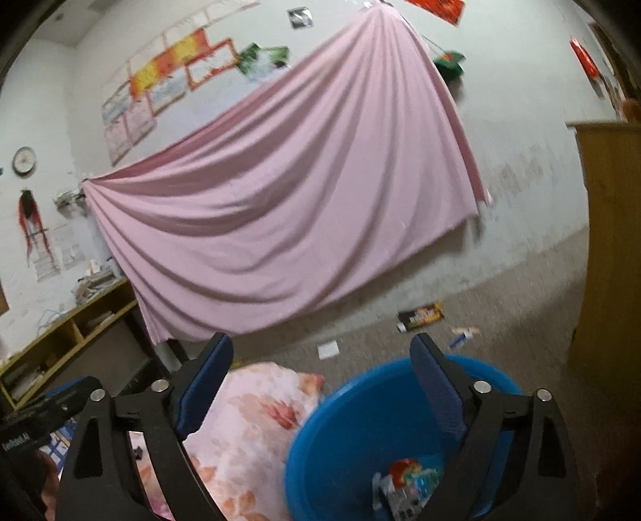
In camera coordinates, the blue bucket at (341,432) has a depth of twenty-nine centimetres.
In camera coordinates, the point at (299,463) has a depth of twenty-two centimetres.
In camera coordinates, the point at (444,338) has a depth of ninety centimetres.
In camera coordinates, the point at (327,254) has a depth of one hundred one centimetres.
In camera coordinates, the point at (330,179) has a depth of ninety-five centimetres.
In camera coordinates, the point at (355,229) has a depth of ninety-seven centimetres.
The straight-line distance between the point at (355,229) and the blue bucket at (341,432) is seventy-nine centimetres.
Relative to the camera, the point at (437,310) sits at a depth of one hundred seven centimetres.
